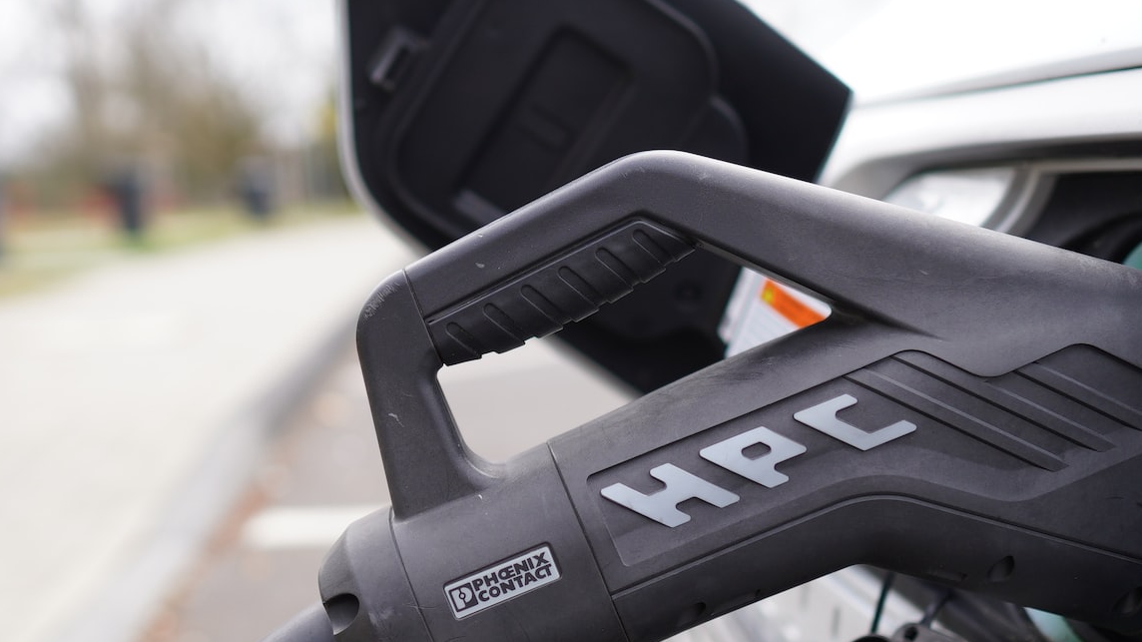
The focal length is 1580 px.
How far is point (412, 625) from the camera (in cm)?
43.9
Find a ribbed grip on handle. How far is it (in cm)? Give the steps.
Position in the image: (555, 292)
Opposite edges: (434, 345), (684, 238)
Span in the image = √((684 − 434)² + (345 − 238)²) = 272 px
Real span ≈ 7.5 cm
Distance = focal length × real span / span in the image = 1580 × 7.5 / 272 = 43.6 cm
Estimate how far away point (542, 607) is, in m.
0.432
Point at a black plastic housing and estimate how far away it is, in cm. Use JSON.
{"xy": [780, 437], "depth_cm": 42.5}
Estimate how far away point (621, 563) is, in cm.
42.8
